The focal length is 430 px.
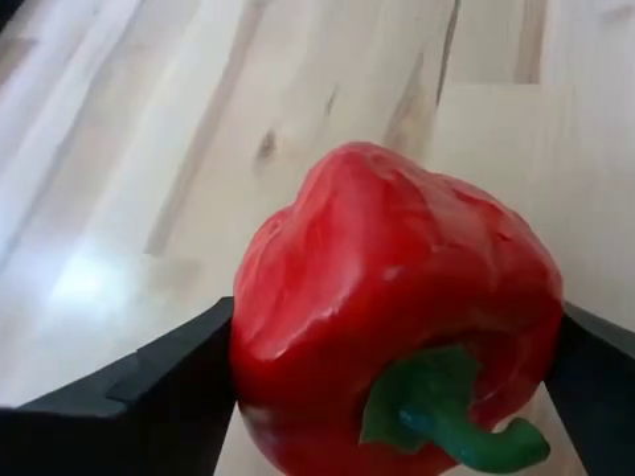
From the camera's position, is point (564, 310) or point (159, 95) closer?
point (564, 310)

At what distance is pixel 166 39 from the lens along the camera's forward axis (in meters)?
0.295

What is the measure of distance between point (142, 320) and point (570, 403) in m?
0.182

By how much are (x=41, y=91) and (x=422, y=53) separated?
26.2cm

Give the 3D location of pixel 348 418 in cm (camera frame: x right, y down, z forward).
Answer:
(0.6, 3.3, 7.8)

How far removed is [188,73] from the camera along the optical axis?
27.2cm

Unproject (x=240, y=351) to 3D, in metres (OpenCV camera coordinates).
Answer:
(-0.014, 0.022, 0.083)

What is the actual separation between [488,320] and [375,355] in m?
0.023

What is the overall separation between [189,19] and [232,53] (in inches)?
2.20

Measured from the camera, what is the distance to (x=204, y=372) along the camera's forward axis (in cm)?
8.1

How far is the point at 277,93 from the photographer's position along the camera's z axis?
0.241m

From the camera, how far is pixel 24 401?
0.211m

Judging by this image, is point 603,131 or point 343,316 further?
point 603,131

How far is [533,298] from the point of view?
0.078m

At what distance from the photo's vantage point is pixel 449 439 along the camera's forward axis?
0.244 feet

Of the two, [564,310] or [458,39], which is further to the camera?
[458,39]

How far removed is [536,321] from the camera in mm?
81

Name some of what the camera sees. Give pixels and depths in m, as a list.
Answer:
- bright red pepper [389,291]: 0.069 m
